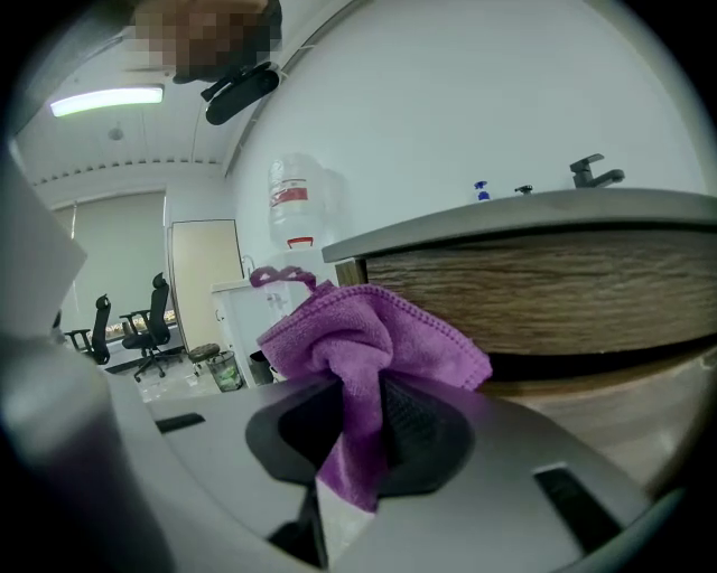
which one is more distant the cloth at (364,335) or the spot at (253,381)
the spot at (253,381)
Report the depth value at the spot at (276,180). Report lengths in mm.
approximately 647 mm
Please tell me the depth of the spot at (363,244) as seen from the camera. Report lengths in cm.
approximately 9.5 cm
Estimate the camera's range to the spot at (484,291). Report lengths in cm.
approximately 6.6 cm
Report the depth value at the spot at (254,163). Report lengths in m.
approximately 1.390 m
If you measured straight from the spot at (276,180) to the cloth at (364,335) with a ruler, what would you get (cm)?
approximately 84.7 cm
